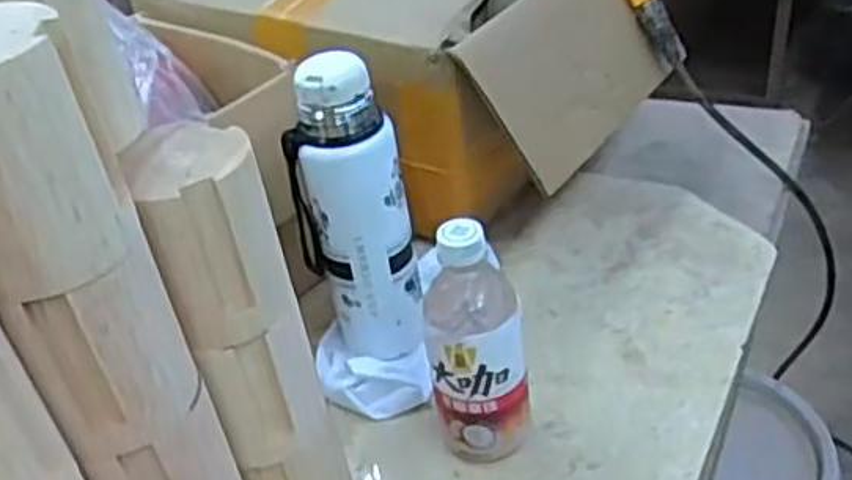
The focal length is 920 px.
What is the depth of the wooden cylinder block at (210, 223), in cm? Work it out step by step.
Opposite edges: (176, 124), (249, 342)
True size ≈ 12.4 cm
Apparent size = √((249 − 176)² + (342 − 124)²) = 230 px
Depth = focal length × true size / apparent size = 920 × 12.4 / 230 = 49.6 cm
